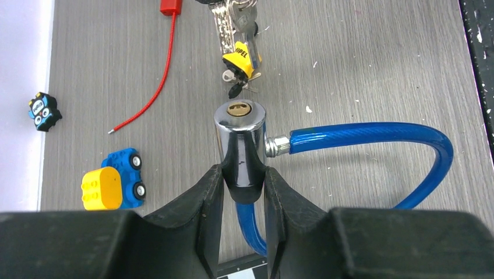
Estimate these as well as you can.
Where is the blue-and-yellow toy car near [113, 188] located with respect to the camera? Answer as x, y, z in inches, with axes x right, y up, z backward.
[-7.6, -2.8, -14.3]
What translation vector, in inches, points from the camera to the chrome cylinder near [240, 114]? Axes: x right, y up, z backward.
[-0.1, 0.5, -4.6]
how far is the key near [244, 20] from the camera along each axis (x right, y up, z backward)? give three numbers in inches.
[0.0, 2.3, -4.8]
